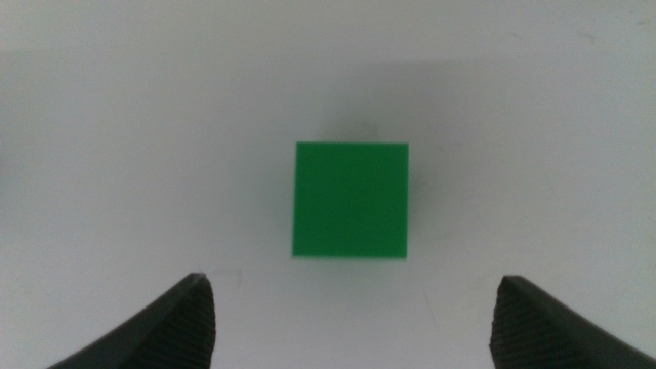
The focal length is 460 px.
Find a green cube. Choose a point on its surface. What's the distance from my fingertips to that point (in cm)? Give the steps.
Where the fingertips would meet: at (354, 307), depth ≈ 11.9 cm
Green cube: at (352, 174), depth ≈ 20.4 cm
Ahead = object depth - fingertip depth = 20.4 - 11.9 = 8.5 cm
Right of the fingertips ≈ 0.4 cm
Down from the fingertips ≈ -3.5 cm
Distance = √(ahead² + right² + down²) = √(8.5² + 0.4² + (-3.5)²) = 9.2 cm
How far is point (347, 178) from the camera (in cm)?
20.3
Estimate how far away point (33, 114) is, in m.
0.257
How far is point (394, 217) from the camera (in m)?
0.207
